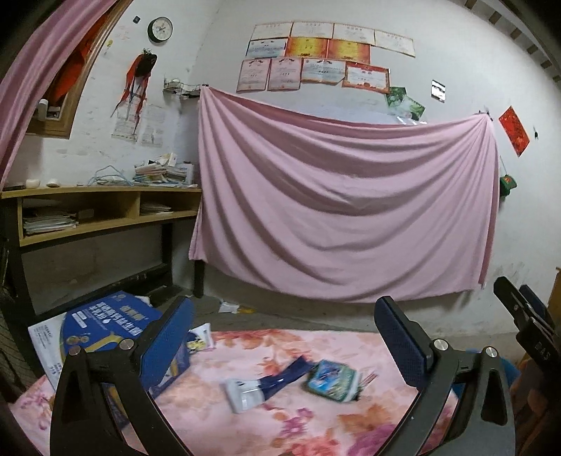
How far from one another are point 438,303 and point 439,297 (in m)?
0.043

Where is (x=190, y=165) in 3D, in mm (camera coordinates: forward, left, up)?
(1101, 517, 404)

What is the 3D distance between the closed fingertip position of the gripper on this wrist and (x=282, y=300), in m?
1.137

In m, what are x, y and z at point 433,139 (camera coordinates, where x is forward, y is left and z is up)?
(0.850, -0.808, 0.517)

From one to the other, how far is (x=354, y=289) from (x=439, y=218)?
597 millimetres

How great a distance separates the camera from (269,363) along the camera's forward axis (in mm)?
274

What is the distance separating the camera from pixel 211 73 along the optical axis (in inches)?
42.90

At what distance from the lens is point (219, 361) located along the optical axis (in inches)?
10.11

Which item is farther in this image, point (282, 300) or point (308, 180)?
point (282, 300)

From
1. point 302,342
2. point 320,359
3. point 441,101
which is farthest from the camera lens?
point 441,101

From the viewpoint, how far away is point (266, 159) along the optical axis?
1.040 metres

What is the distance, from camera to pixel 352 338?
1.139 feet

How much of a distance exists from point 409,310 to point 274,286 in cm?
81.0

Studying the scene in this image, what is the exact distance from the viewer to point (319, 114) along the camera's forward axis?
3.321 feet

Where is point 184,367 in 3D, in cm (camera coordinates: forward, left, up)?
(21.5, 12.2, -16.6)

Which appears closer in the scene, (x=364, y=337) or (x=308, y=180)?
(x=364, y=337)

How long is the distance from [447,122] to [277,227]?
115.8cm

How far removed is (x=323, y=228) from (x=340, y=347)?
0.767m

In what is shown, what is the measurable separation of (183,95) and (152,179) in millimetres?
681

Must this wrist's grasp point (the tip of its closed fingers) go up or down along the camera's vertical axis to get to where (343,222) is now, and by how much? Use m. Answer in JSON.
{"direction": "up", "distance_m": 0.105}

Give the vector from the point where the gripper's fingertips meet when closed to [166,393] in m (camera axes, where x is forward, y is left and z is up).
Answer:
(0.040, 0.132, -0.145)

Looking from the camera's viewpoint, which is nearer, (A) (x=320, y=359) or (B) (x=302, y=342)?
(A) (x=320, y=359)

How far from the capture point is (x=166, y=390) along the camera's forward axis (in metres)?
0.175

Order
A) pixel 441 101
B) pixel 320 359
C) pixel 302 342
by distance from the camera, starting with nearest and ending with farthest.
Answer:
pixel 320 359
pixel 302 342
pixel 441 101

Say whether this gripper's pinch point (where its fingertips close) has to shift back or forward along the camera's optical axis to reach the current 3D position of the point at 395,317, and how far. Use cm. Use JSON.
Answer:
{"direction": "back", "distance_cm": 5.1}

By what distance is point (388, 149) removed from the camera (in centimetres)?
91.9

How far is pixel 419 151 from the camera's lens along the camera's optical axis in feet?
2.888
